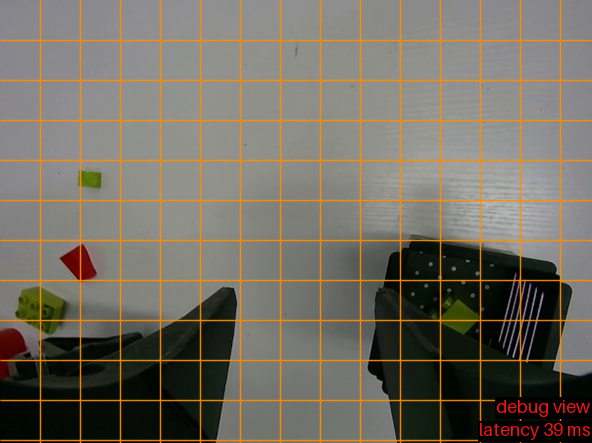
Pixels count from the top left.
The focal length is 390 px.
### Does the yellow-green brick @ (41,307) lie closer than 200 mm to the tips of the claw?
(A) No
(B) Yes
A

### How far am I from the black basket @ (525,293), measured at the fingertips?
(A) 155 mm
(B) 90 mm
A

